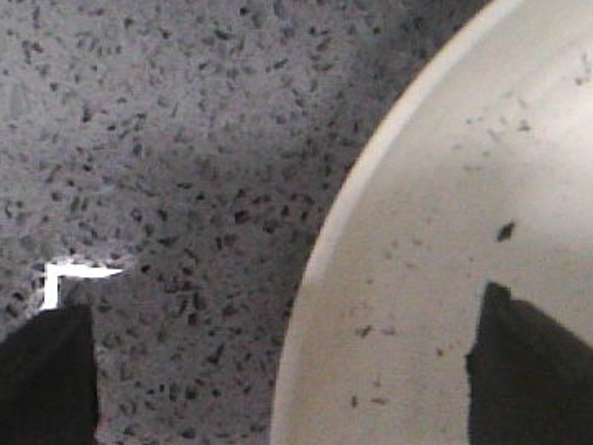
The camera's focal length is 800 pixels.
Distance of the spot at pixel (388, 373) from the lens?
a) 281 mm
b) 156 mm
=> b)
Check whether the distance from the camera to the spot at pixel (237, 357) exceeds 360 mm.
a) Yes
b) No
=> b)
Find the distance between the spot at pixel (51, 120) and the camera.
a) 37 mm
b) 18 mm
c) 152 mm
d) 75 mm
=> c)
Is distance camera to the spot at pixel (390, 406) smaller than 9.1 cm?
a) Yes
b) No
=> b)
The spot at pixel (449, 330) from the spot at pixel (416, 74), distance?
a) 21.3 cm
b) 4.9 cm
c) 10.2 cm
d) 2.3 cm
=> b)
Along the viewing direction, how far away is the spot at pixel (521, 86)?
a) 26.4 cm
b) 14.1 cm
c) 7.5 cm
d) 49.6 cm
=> b)
